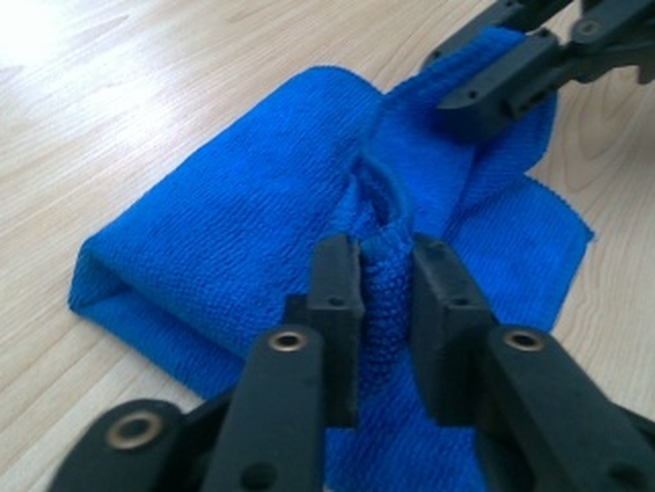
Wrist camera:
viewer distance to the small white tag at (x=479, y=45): no small white tag in this image
the blue cloth at (x=256, y=228) → the spot at pixel (x=545, y=296) length: 107 mm
front-most of the spot at pixel (x=279, y=171), the spot at pixel (x=445, y=394): the spot at pixel (x=445, y=394)
